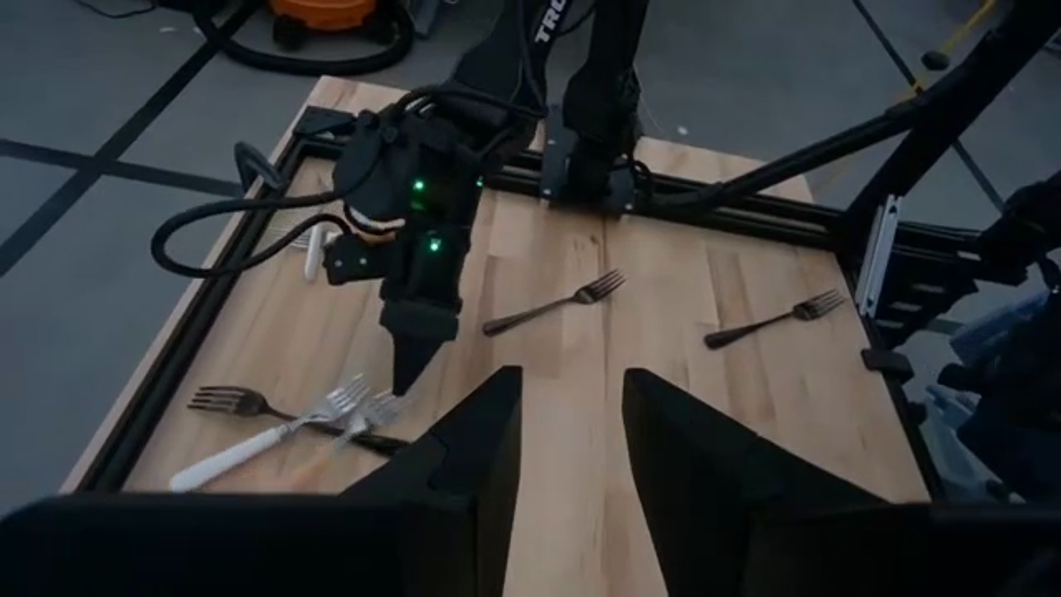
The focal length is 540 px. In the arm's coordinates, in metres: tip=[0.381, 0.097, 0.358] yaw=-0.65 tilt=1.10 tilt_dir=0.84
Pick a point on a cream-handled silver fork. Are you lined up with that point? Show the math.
Cream-handled silver fork: at (249, 451)
Where the gripper would land if lowered straight down: below the picture
Gap right in the picture ≈ -0.203 m
Gap up in the picture ≈ 0.151 m
Picture right, in the arm's axes = (cos(yaw), sin(yaw)) = (cos(-0.65), sin(-0.65)) = (0.796, -0.605)
Picture up, in the arm's axes = (-sin(yaw), cos(yaw)) = (0.605, 0.796)
Move = gap right × picture right + gap up × picture up = -0.203 × (0.796, -0.605) + 0.151 × (0.605, 0.796) = (-0.070, 0.243) m
Target = tip + move = (0.381, 0.097) + (-0.070, 0.243) = (0.311, 0.340) m
Length of the move = √((-0.070)² + 0.243²) = 0.253 m
Lined up (within 0.02 m)? 0.253 ≥ 0.02, so no
